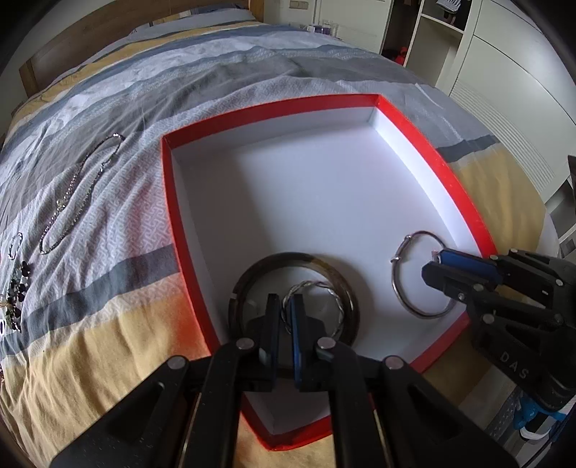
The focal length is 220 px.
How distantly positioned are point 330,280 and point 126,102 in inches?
16.23

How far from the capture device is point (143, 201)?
0.150 m

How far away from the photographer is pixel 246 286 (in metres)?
0.125

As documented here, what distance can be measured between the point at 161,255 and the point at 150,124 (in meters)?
0.186

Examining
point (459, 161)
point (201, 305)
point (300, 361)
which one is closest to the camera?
point (300, 361)

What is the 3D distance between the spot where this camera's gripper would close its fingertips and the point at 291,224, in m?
0.051

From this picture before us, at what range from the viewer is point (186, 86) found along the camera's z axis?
0.244 metres

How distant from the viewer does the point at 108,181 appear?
0.163 m

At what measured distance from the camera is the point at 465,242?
145 millimetres

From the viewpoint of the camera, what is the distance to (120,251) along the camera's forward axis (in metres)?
0.127

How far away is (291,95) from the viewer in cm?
22.3

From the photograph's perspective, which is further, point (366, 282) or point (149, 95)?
point (149, 95)

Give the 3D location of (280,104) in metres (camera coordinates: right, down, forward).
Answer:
(-0.004, -0.109, 0.152)

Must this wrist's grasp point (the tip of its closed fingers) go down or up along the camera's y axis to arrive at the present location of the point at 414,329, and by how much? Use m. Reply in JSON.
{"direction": "down", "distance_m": 0.025}

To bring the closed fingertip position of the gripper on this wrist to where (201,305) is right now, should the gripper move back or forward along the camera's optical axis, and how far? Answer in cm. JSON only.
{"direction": "back", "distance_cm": 3.6}

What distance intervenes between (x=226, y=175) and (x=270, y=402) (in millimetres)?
159

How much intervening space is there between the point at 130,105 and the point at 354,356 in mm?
410

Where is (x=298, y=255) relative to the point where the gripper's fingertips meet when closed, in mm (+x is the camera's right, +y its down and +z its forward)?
(8, -27, 4)

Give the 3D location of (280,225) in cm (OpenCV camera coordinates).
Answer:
(-0.3, -1.1, 14.8)

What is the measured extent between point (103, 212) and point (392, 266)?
9.29 inches

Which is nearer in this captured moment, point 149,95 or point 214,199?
point 214,199

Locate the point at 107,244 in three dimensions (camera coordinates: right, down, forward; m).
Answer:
(-0.136, 0.001, 0.130)

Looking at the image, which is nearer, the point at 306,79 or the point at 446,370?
the point at 446,370

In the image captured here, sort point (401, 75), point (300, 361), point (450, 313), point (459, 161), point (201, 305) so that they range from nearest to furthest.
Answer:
point (300, 361) → point (201, 305) → point (450, 313) → point (459, 161) → point (401, 75)

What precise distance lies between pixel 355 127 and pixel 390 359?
0.687 ft

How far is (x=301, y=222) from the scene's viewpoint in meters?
0.150

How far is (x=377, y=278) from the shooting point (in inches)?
5.41
